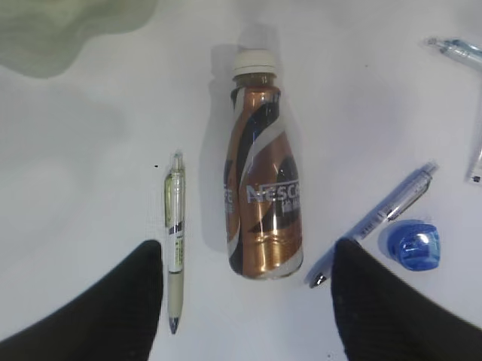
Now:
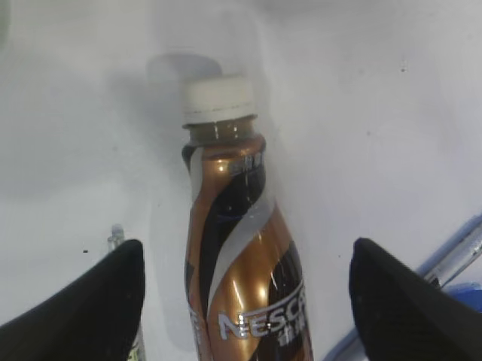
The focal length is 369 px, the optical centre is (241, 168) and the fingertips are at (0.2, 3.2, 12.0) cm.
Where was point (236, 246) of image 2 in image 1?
[260, 145]
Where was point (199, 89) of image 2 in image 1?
[245, 54]
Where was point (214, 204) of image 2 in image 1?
[249, 120]
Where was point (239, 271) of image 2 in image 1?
[260, 160]
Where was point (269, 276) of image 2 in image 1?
[278, 165]
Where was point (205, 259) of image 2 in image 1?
[241, 153]
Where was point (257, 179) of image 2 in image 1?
[274, 110]
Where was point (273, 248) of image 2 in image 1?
[281, 151]
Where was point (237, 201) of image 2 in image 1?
[263, 119]
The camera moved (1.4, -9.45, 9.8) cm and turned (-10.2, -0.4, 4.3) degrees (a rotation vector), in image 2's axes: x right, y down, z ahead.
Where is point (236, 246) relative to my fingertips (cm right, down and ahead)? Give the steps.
Same point in image 1: (260, 145)
Lens distortion: small
With the camera's turn undone = (260, 145) rotated by (10.2, 0.4, -4.3) degrees = (259, 76)
Disparity in y = 76 - 246 = -170 px
Pixels from centre = 76 - 168 = -92 px
Depth = (focal length * move down - pixels from centre * move ahead) / disparity = (369 * (-9.45) - (-92) * 9.8) / (-170) = (-3487.05 - (-901.6)) / (-170) = -2585.45 / (-170) = 15.2 cm
Right of the camera = (x - centre x) * depth / focal length = (236 - 241) * 15.2 / 369 = -0.2 cm
Down from the camera = (y - centre y) * depth / focal length = (246 - 168) * 15.2 / 369 = 3.2 cm
Offset = (right, down, depth) - fingertips = (-0.2, 3.2, 15.2) - (0.2, 3.2, 12.0) = (-0.4, 0.0, 3.2) cm
Between the fingers? no
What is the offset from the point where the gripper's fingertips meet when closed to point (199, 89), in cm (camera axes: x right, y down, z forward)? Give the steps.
Same point in image 1: (245, 54)
Lens distortion: small
With the camera's turn undone = (245, 54) rotated by (10.2, 0.4, -4.3) degrees = (236, -23)
Disparity in y = -23 - 89 = -112 px
Pixels from centre = -23 - 168 = -191 px
Depth = (focal length * move down - pixels from centre * move ahead) / disparity = (369 * (-9.45) - (-191) * 9.8) / (-112) = (-3487.05 - (-1871.8)) / (-112) = -1615.25 / (-112) = 14.4 cm
Right of the camera = (x - centre x) * depth / focal length = (199 - 241) * 14.4 / 369 = -1.6 cm
Down from the camera = (y - centre y) * depth / focal length = (89 - 168) * 14.4 / 369 = -3.1 cm
Offset = (right, down, depth) - fingertips = (-1.6, -3.1, 14.4) - (0.2, 3.2, 12.0) = (-1.8, -6.3, 2.4) cm
Between the fingers? no
